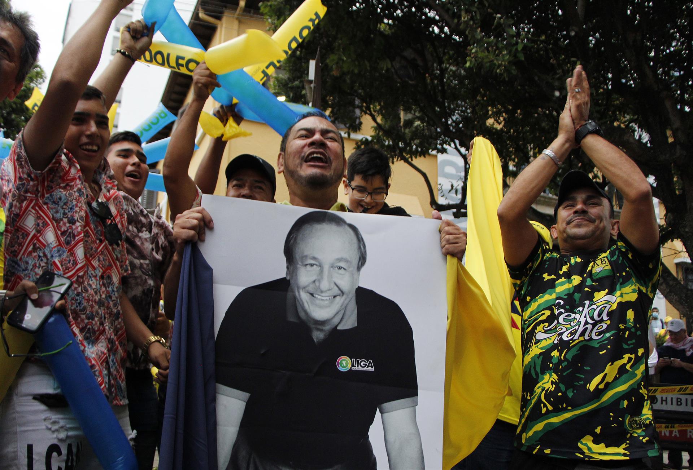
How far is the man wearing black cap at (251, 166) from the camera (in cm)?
307.6
